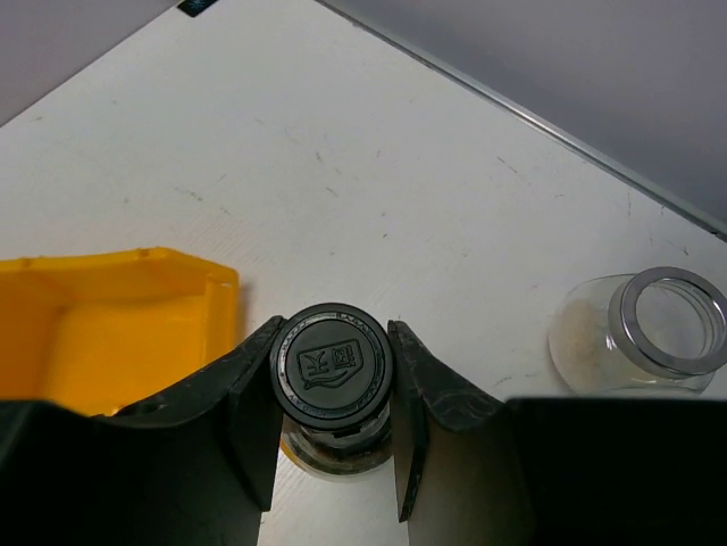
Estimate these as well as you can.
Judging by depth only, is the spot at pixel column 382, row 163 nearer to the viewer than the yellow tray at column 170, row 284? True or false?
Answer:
False
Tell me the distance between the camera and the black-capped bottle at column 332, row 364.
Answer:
11.2 centimeters
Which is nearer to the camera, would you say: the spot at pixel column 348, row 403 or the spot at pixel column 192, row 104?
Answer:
The spot at pixel column 348, row 403
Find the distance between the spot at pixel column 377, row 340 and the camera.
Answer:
11.6 centimeters
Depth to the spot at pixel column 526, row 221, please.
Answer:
41.0 centimeters
